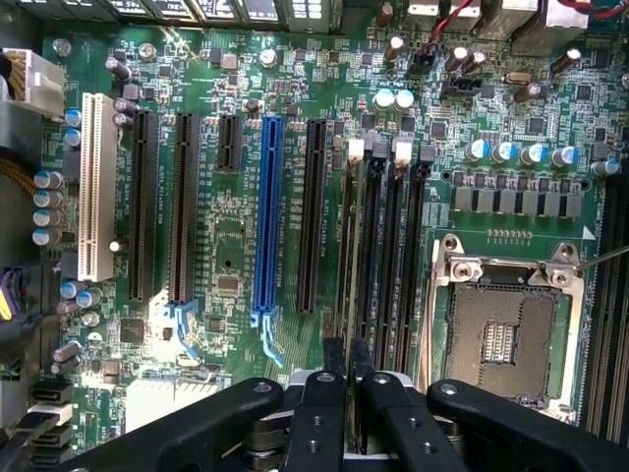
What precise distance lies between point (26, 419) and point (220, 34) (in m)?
0.204

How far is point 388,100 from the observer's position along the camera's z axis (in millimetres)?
175

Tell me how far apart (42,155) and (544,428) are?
8.84 inches

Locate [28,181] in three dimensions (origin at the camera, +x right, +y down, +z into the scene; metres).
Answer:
(-0.135, -0.028, 0.181)

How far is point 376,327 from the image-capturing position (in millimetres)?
187

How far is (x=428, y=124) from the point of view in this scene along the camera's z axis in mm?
182

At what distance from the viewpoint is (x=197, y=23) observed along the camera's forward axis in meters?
0.181

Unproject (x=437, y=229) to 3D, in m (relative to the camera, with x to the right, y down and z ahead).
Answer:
(0.059, -0.005, 0.185)

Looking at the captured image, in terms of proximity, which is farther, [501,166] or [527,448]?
[501,166]

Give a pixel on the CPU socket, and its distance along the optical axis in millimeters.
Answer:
[502, 333], 187 millimeters

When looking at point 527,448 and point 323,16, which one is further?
point 323,16

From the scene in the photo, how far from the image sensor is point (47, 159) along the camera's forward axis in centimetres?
18.6

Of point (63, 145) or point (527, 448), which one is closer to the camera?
point (527, 448)

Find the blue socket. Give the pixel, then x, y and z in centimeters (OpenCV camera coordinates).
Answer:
(266, 211), at (-2.2, -1.3, 17.9)

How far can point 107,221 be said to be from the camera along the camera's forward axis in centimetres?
18.0

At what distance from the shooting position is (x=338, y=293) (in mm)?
187

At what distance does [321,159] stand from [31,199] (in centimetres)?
14.4

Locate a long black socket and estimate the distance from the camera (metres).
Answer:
(314, 211), 0.182 metres

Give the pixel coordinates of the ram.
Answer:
[358,246]

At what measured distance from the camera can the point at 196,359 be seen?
7.51 inches

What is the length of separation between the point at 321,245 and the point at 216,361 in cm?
7.8
